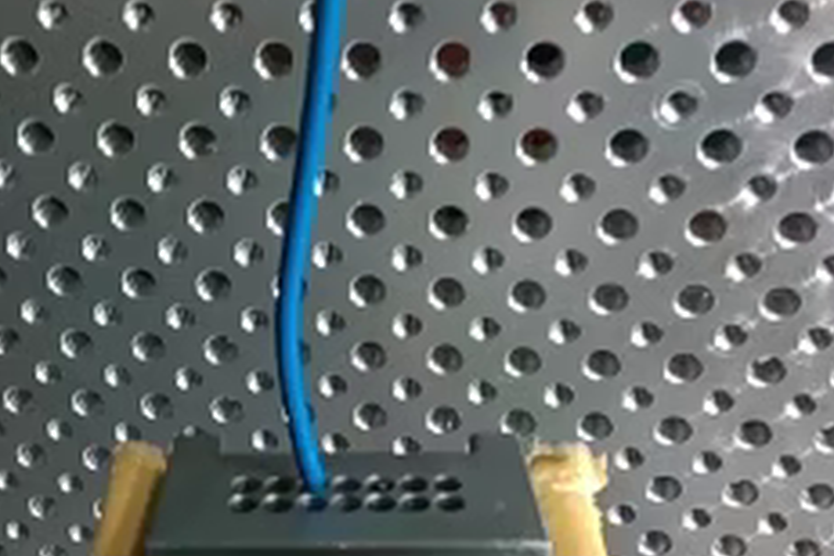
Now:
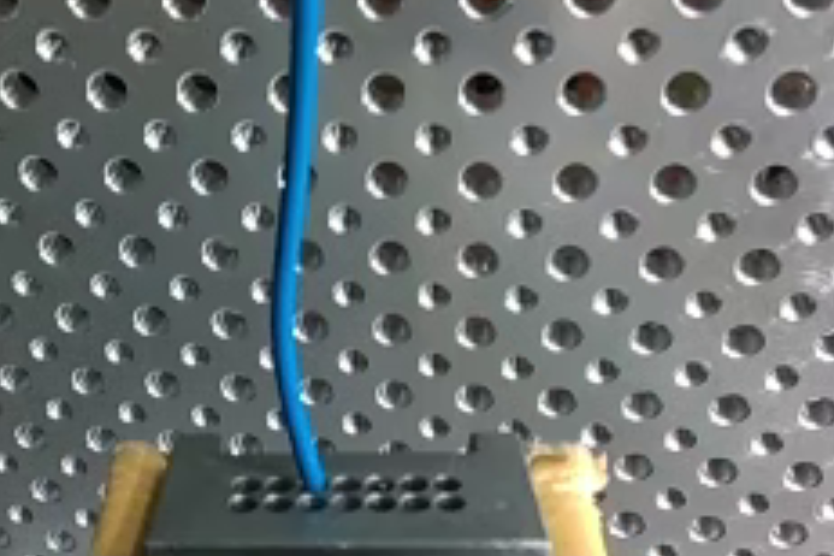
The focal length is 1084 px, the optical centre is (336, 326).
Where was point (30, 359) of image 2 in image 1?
[34, 382]
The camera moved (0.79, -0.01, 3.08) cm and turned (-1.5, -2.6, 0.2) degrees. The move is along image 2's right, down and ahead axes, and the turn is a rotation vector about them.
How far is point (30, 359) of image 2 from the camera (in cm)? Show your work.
Same point in image 1: (34, 382)
Lens distortion: small
With the camera's turn undone = (34, 382) rotated by (1.5, 2.6, -0.2) degrees = (87, 354)
Shift in x = 87 − 30 = 57 px
Pixels from centre = 87 − 336 = -249 px
Depth = (focal length × move right − pixels from centre × move ahead) ÷ shift = (1084 × 0.79 − (-249) × 3.08) ÷ 57 = (856.36 − (-766.92)) ÷ 57 = 1623.28 ÷ 57 = 28.5 cm
